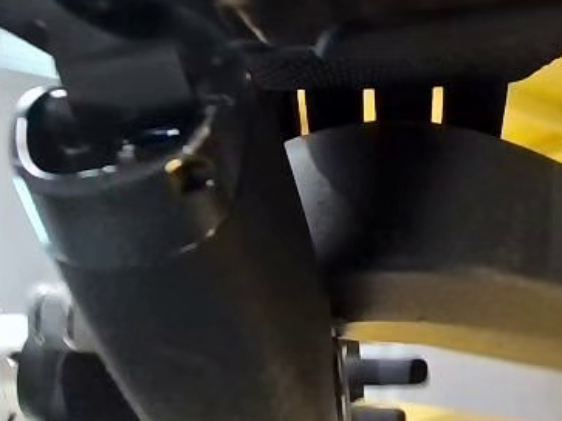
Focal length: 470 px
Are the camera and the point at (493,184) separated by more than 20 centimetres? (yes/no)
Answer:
no
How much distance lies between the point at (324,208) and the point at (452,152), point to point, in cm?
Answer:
~3.0 centimetres
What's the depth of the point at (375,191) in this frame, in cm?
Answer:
~9.4 centimetres
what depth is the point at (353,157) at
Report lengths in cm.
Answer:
~9.9 centimetres
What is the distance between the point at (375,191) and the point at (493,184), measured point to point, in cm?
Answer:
~2.5 centimetres
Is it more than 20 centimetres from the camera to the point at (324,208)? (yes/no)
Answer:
no
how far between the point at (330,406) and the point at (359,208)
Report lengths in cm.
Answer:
~3.8 centimetres
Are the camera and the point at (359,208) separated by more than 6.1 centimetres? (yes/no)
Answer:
yes
